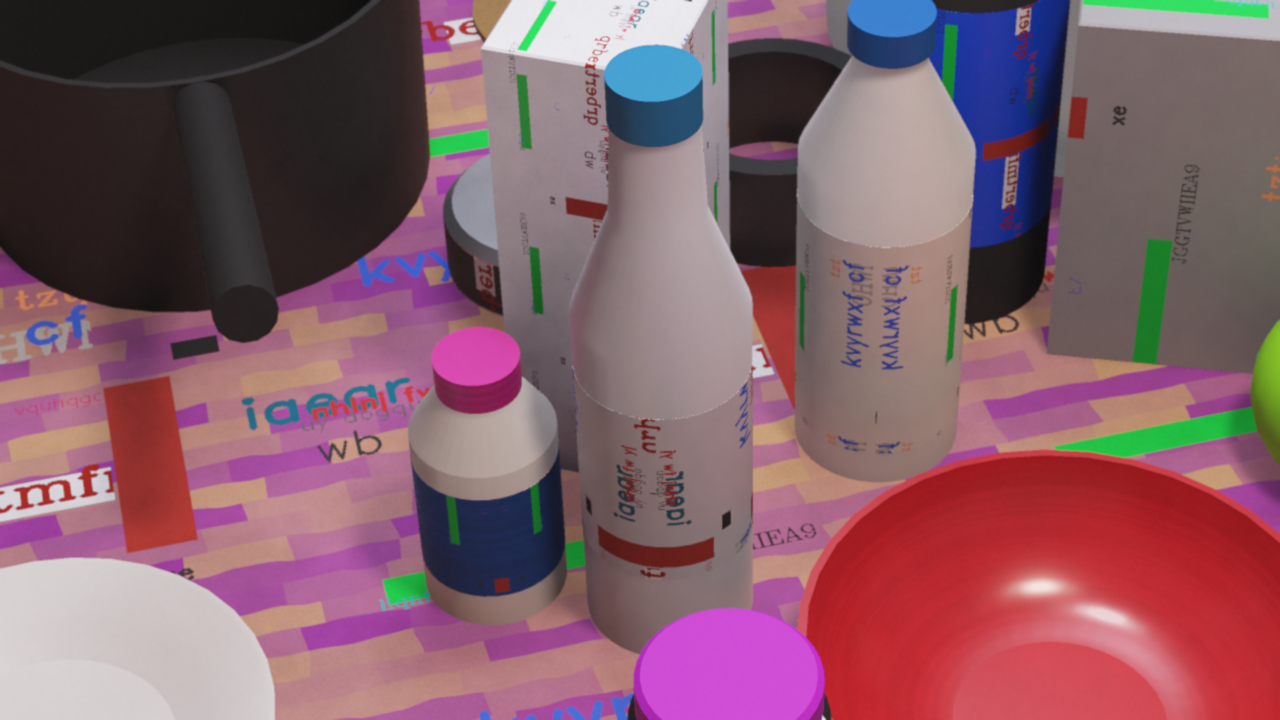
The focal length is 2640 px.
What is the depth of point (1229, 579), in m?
0.92
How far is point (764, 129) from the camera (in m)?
1.15
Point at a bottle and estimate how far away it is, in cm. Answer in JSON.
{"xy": [661, 369], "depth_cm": 84.2}
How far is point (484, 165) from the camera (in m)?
1.09
